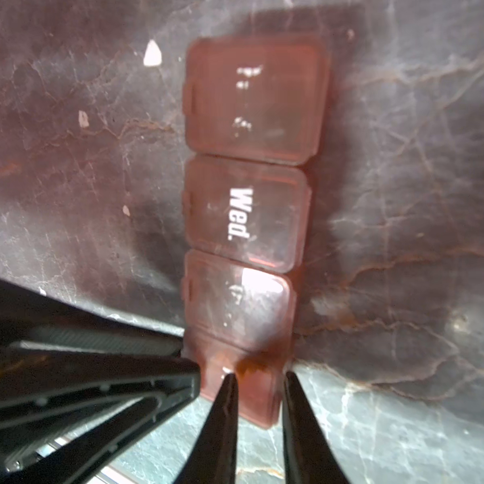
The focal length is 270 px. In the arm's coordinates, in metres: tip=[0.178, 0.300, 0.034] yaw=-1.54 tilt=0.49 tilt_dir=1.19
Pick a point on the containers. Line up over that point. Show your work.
Containers: pixel (251, 209)
Spot straight below the gripper: (254, 390)
Error right in the picture ≈ 0.000 m
Error up in the picture ≈ 0.060 m
Picture right, in the arm's axes = (cos(yaw), sin(yaw)) = (cos(-1.54), sin(-1.54)) = (0.031, -1.000)
Picture up, in the arm's axes = (-sin(yaw), cos(yaw)) = (1.000, 0.031)
Move = error right · picture right + error up · picture up = 0.000 · (0.031, -1.000) + 0.060 · (1.000, 0.031) = (0.060, 0.002) m
New position = tip + move = (0.178, 0.300) + (0.060, 0.002) = (0.238, 0.302) m
Length of the move = √(0.060² + 0.002²) = 0.060 m
Lined up to begin with (within 0.02 m)? 0.060 ≥ 0.02, so no
